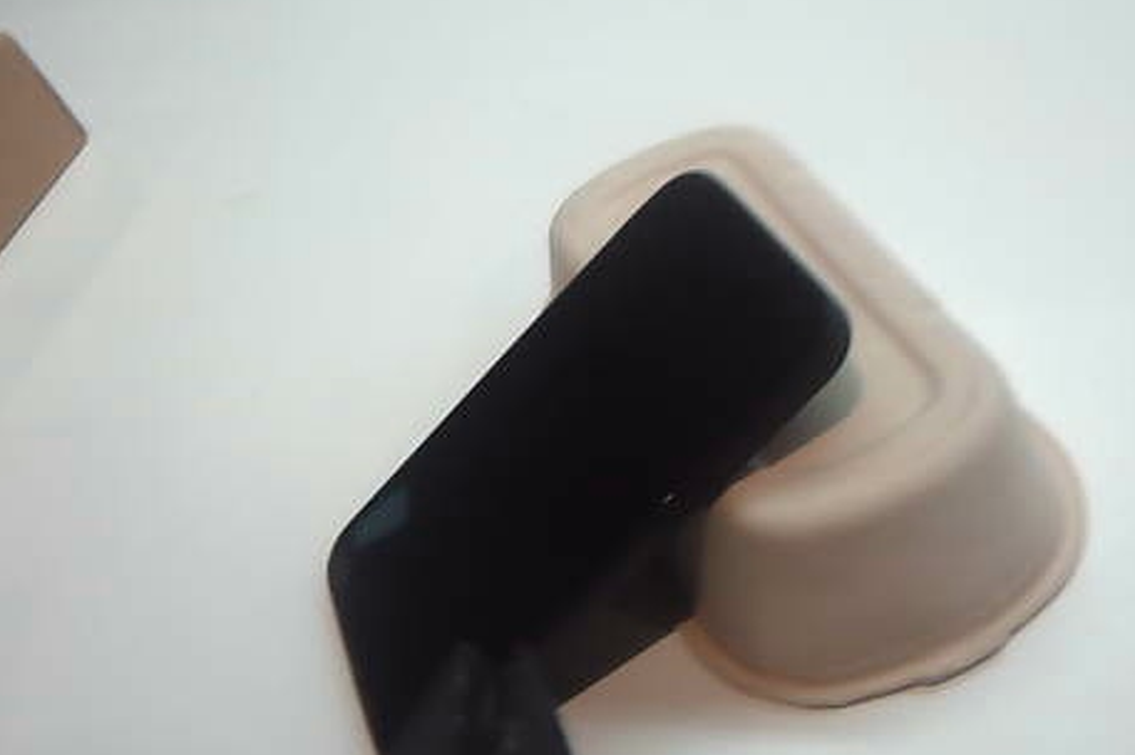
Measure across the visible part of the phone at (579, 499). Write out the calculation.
Actual size ≈ 16.1 cm
Endpoints: (370, 728), (797, 261)
Apparent size = sqrt((797 - 370)^2 + (728 - 261)^2) = 633 px
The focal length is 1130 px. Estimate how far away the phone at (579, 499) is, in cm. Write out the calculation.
Distance from the camera = focal length * actual size / apparent size = 1130 * 16.1 / 633 = 28.7 cm
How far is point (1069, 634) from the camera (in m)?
0.28
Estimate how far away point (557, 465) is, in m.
0.29
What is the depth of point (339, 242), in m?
0.46
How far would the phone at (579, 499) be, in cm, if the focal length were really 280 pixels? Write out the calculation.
Distance from the camera = focal length * actual size / apparent size = 280 * 16.1 / 633 = 7.1 cm
